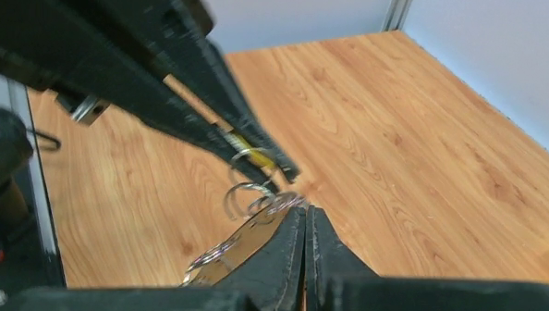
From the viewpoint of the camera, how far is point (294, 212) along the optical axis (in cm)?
13.7

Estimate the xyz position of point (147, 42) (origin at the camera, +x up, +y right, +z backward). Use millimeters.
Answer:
(36, -40, -132)

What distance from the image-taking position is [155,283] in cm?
39.7

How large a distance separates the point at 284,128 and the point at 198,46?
0.448m

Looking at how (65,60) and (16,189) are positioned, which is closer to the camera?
(65,60)

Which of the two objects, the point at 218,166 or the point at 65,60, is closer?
the point at 65,60

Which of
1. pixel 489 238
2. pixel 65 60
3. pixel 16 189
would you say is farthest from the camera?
pixel 489 238

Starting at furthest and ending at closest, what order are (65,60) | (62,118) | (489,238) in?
1. (62,118)
2. (489,238)
3. (65,60)

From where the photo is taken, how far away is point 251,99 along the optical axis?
625 mm

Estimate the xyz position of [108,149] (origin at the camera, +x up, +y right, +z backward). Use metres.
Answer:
(0.007, -0.208, -0.517)

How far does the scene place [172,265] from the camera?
41.3cm

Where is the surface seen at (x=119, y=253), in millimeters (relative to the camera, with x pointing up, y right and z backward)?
(-101, -158, -417)

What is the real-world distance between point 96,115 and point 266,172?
0.088 metres

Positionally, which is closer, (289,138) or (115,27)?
(115,27)

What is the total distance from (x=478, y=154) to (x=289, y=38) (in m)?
0.421

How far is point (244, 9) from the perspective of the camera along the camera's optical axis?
71.8 cm

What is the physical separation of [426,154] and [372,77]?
0.199 metres

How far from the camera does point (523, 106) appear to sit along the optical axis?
0.673m

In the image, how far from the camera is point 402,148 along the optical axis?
0.586 m

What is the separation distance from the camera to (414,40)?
0.843m

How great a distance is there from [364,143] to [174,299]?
0.570 meters

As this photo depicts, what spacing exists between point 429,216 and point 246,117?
1.359 ft

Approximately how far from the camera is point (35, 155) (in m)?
0.492
